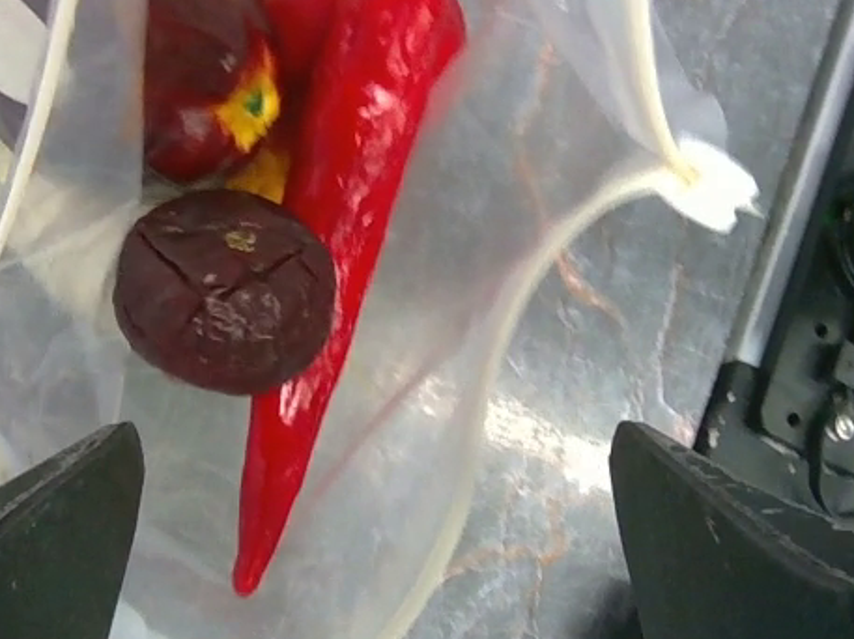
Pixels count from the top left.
**Which horizontal direction does the dark red round fruit at pixel column 227, row 268 take toward the chili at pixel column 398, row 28 in this image, right or left?**
right

**Which way does the chili have to go in the picture to reach the dark red round fruit at pixel column 227, row 268? Up or down?**
down

